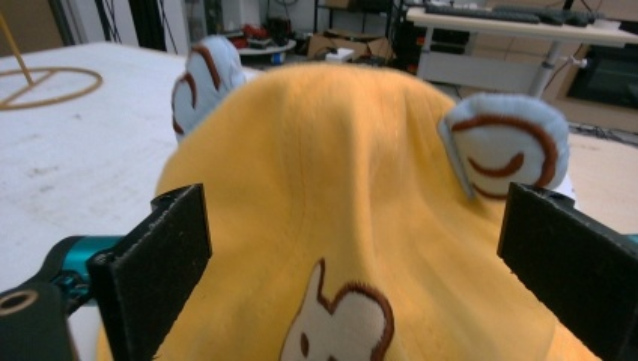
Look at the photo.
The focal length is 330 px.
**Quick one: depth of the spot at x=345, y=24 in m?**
It's about 3.16 metres away.

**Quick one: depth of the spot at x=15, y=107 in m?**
It's about 0.37 metres away.

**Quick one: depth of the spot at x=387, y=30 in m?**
It's about 2.85 metres away.

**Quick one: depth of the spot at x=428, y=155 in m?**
It's about 0.12 metres away.

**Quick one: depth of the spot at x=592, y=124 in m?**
It's about 2.14 metres away.

